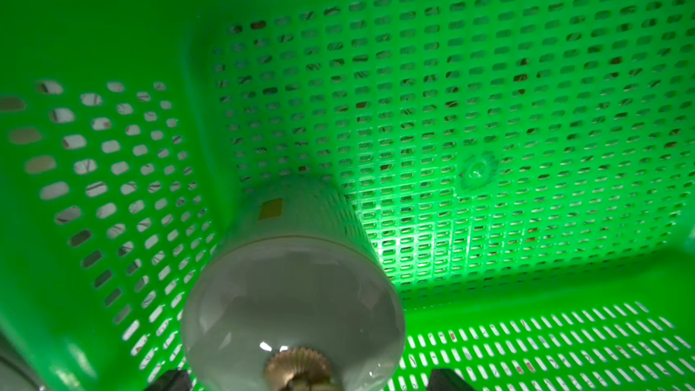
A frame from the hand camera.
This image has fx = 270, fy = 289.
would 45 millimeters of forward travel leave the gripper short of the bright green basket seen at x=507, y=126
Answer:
yes
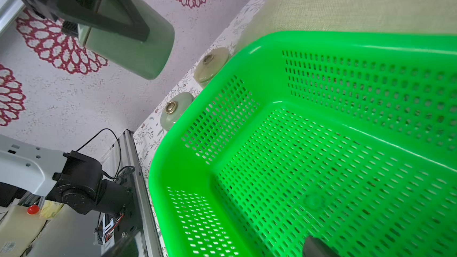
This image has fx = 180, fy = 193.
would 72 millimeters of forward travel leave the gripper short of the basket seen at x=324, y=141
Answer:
yes
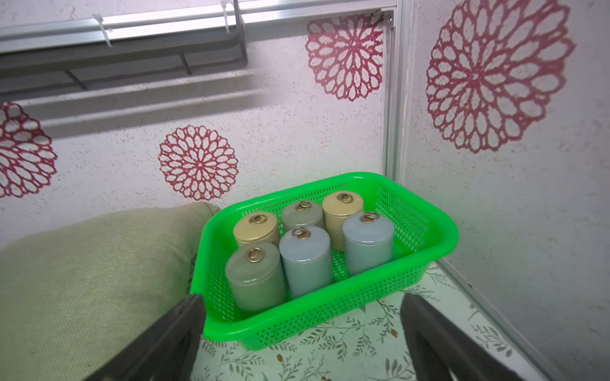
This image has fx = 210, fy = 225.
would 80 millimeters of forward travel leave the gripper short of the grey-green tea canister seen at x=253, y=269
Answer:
yes
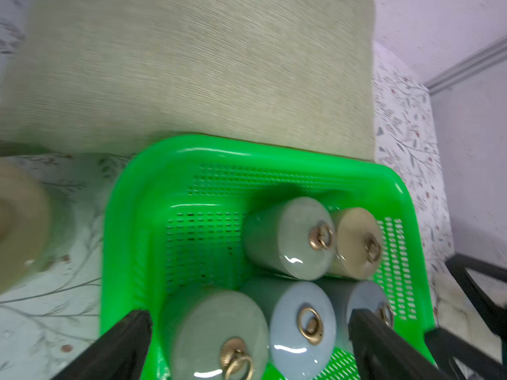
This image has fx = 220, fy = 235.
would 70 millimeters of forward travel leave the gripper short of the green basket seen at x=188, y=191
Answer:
yes
